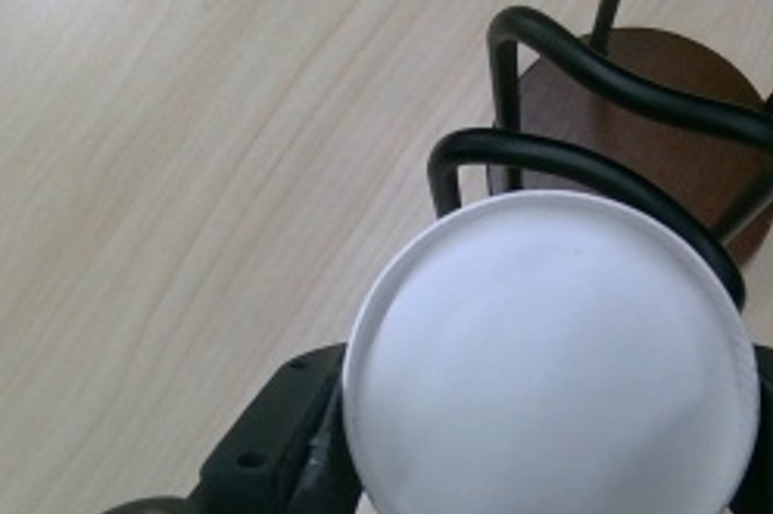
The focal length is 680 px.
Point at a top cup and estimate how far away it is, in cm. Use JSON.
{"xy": [550, 394], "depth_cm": 8.5}
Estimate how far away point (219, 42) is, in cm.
26.8
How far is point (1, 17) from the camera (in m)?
0.27
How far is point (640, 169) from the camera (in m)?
0.24
